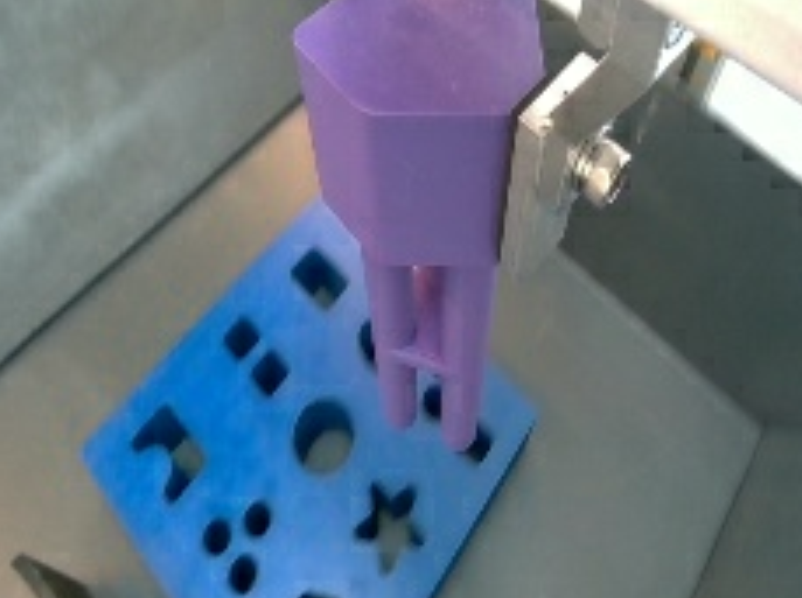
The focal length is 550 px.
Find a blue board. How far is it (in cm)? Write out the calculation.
Position in the image: (302, 540)
Endpoints: (170, 353), (430, 597)
Apparent size = √((430 - 170)² + (597 - 353)²) = 357 px
Real size ≈ 22.8 cm
Depth = focal length × real size / apparent size = 550 × 22.8 / 357 = 35.1 cm
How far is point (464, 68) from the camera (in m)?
0.117
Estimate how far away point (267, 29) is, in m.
0.558
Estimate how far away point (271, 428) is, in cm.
38.1
